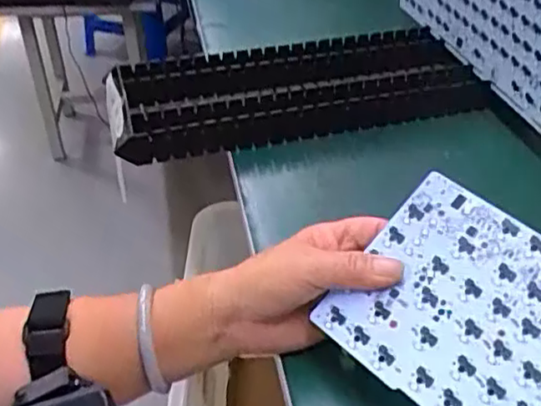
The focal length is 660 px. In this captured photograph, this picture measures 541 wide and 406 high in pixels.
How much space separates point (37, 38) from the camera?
1.82m

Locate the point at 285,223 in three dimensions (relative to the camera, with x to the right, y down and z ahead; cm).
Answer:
(1.5, 1.9, 62.4)

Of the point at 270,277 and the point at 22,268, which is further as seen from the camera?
the point at 22,268

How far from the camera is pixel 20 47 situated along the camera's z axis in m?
1.79

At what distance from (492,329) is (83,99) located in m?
1.89

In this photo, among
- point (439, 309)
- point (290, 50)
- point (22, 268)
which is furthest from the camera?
point (22, 268)

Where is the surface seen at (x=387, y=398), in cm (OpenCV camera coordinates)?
(6.7, 11.1, 37.4)

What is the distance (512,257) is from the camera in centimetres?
37.9

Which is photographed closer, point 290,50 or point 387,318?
point 387,318

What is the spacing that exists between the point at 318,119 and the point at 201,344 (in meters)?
0.30

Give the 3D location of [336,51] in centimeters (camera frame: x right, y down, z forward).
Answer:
(6.8, -15.6, 68.2)

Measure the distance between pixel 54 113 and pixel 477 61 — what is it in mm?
1447

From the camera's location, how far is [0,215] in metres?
1.86

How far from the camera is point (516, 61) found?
0.62 metres

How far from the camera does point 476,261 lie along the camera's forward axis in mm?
384

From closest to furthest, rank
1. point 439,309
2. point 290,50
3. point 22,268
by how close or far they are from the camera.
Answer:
1. point 439,309
2. point 290,50
3. point 22,268

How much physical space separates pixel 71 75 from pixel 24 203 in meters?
0.45

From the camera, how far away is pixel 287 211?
2.006 feet

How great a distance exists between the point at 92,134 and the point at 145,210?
0.48 metres

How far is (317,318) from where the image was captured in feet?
1.32

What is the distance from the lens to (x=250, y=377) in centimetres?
131.4

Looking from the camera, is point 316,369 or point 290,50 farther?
point 290,50

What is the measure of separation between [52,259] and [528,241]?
1628mm
